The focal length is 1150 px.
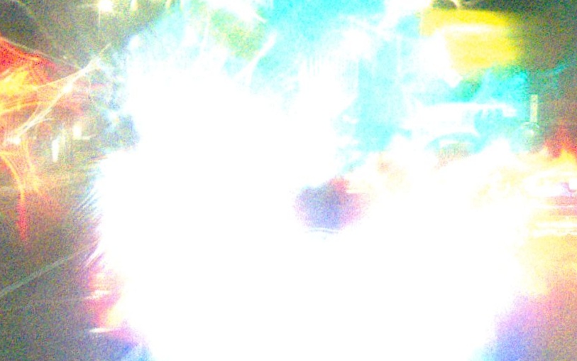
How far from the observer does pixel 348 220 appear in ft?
17.3

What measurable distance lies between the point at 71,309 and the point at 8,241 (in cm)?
752

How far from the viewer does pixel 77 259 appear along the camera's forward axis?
14.1m

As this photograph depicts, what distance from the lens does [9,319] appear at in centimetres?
998

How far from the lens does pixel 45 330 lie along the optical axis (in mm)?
9206

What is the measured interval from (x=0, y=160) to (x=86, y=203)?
21.8 m

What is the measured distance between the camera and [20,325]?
9.55 metres

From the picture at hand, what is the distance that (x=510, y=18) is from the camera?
47500 mm

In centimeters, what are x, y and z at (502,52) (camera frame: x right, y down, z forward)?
(906, -514, 4772)

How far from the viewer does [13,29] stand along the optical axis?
61.6 meters

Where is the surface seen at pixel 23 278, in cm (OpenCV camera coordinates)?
(-282, 99, 1260)

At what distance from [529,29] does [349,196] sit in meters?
43.8

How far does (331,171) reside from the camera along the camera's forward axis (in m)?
5.30

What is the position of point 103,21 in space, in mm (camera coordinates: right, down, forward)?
(-2163, -1787, 13673)

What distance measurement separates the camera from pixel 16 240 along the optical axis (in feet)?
57.0
